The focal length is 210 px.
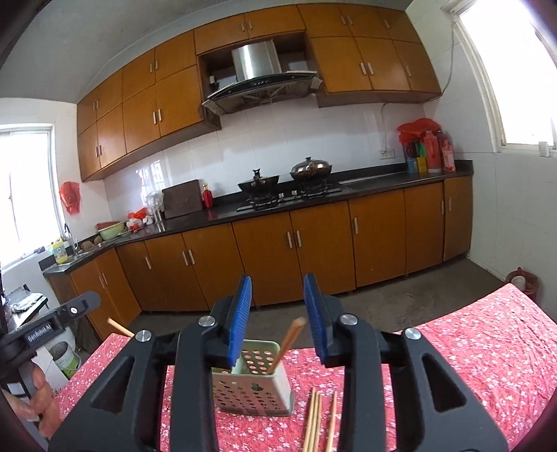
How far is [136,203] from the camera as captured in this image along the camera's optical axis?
1970mm

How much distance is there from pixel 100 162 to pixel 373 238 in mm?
2494

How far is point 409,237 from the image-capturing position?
1336 mm

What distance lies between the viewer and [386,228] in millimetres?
1329

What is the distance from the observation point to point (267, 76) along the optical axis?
120.0 cm

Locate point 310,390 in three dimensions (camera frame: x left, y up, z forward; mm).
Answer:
(-56, -285, 290)

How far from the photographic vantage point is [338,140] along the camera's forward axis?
1729mm

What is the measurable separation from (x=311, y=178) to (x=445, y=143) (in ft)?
3.865

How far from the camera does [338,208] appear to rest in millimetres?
1312

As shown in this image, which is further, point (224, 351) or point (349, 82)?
point (349, 82)

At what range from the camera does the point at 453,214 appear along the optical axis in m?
1.258

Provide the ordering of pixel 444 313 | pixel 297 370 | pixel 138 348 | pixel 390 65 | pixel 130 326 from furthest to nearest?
1. pixel 130 326
2. pixel 390 65
3. pixel 444 313
4. pixel 297 370
5. pixel 138 348

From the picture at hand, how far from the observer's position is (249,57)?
1.293 metres

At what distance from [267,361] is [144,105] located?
6.529 ft

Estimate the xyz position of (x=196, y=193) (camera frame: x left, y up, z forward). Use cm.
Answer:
(74.5, 29.4, 184.5)

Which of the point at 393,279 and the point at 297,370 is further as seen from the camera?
the point at 393,279

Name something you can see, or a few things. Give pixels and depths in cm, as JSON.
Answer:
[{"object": "stove", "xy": [289, 200], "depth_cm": 140.5}, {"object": "perforated utensil holder", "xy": [256, 381], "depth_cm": 21.0}, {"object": "floor", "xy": [400, 303], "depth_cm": 122.8}, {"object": "kitchen counter", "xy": [383, 183], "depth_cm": 138.9}]

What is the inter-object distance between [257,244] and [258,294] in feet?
1.287
